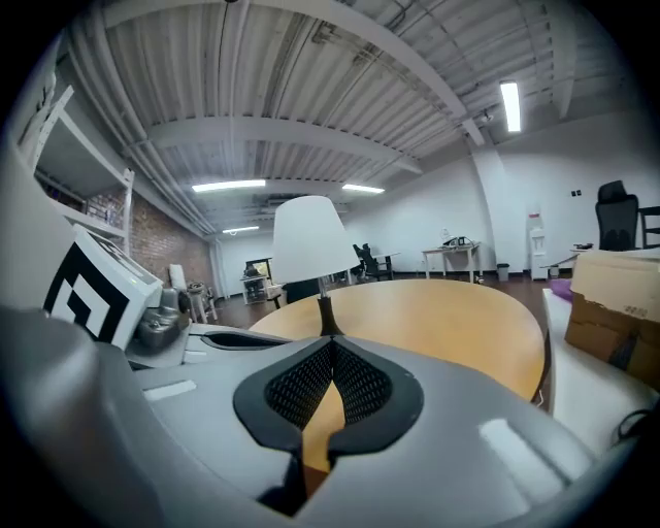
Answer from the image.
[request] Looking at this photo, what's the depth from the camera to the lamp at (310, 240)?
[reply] 1.0 ft or so.
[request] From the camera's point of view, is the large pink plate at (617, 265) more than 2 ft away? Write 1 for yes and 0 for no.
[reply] I can't find the large pink plate in this picture.
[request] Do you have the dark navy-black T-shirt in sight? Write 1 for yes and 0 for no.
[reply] 0
